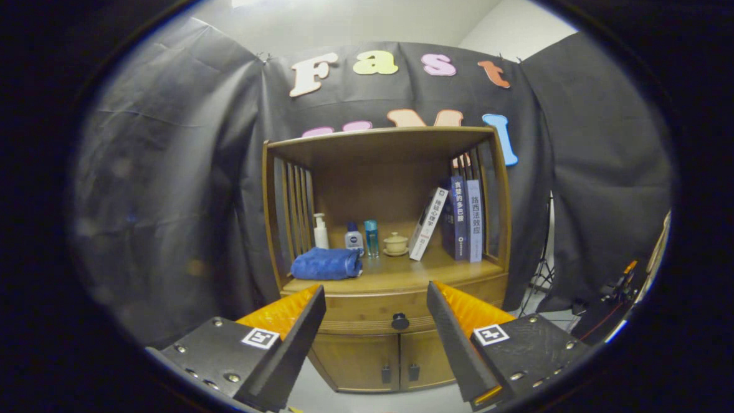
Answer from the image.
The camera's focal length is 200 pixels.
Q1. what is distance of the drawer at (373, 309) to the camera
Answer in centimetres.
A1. 39.9 centimetres

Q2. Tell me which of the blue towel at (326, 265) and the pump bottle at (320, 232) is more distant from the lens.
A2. The pump bottle

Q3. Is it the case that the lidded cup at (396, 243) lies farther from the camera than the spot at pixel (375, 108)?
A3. No

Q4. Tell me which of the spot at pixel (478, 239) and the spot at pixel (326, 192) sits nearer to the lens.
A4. The spot at pixel (478, 239)

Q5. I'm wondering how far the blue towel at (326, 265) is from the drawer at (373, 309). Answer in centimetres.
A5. 16.6 centimetres

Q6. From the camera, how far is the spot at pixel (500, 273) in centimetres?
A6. 39.8 centimetres

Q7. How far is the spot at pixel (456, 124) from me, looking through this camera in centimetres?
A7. 84.1 centimetres

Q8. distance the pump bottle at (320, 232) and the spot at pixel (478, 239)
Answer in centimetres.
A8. 49.5 centimetres

